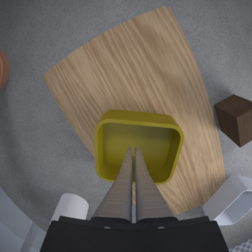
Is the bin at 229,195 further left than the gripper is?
No.
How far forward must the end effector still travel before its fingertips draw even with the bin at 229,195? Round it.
2in.
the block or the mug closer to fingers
The block.
